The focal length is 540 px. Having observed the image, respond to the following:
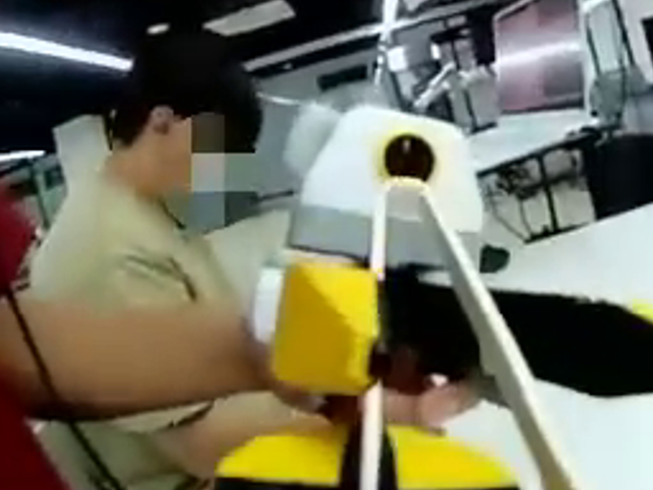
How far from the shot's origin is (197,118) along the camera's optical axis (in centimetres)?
64.8

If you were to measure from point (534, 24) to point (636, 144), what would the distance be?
1.680 meters

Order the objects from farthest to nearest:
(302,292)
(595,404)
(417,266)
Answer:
(595,404) > (417,266) > (302,292)

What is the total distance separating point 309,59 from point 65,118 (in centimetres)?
256.3

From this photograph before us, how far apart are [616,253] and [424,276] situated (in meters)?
0.468

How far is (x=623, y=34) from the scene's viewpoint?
4206mm

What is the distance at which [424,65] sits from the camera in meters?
4.817

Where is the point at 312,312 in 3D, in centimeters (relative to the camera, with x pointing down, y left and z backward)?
(1.3, 0.3, -10.0)

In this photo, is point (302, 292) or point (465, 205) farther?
point (465, 205)

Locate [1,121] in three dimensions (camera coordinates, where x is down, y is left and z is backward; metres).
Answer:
(-1.176, 3.430, -4.739)

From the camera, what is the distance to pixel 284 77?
504.1 cm

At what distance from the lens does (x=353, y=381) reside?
92 mm

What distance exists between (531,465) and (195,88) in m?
0.558

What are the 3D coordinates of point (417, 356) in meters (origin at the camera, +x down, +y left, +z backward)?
(0.043, -0.034, -0.199)

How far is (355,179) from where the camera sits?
0.658ft

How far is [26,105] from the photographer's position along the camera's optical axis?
15.703 ft

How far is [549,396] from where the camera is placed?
1.141 ft

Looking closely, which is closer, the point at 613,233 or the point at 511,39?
the point at 613,233

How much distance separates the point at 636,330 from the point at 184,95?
2.026ft

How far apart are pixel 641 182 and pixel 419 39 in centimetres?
319.2

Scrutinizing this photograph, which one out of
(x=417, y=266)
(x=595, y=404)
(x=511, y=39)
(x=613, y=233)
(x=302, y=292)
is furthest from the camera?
(x=511, y=39)

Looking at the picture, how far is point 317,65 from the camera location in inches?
195.33

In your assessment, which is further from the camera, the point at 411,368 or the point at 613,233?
the point at 613,233
